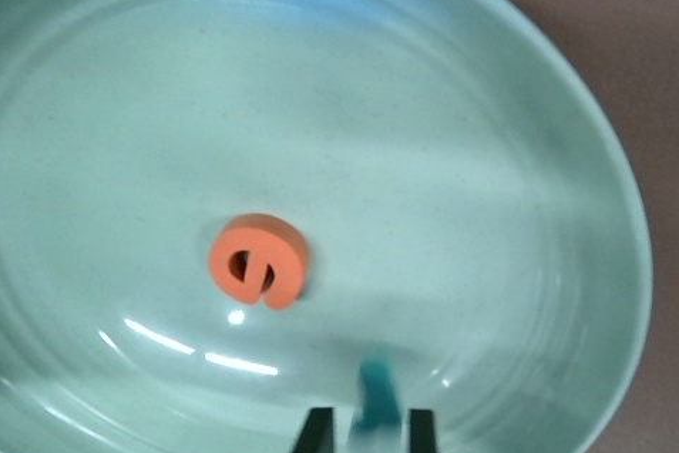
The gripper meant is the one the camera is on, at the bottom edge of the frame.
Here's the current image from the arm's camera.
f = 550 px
### Let me know the depth of the teal letter located at (x=376, y=398).
Somewhere near 17.7 centimetres.

### Determine the vertical component, in the gripper camera image, of the teal letter located at (x=376, y=398)'s offset from the gripper's pointing line.
You need 0.8 centimetres up.

